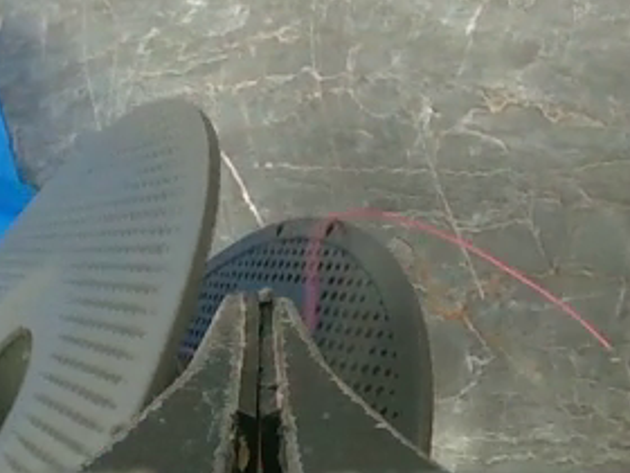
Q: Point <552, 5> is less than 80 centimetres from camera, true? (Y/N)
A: Y.
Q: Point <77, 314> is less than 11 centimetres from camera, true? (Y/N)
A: N.
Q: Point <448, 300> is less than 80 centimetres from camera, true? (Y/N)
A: Y.
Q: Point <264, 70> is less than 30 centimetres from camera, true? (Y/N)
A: N.
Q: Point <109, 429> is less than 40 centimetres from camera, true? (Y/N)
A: Y.
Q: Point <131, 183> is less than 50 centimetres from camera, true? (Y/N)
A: Y.
